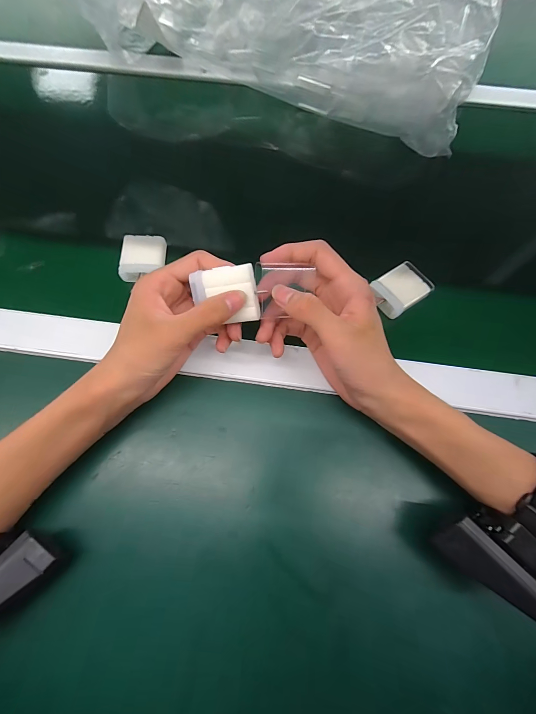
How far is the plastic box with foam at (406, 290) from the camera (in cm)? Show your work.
Opposite edges: (379, 310), (425, 276)
Real span ≈ 5.7 cm
Span in the image = sqrt((425 - 379)^2 + (310 - 276)^2) = 57 px
Focal length ≈ 310 px
Depth = focal length * real span / span in the image = 310 * 5.7 / 57 = 31.0 cm
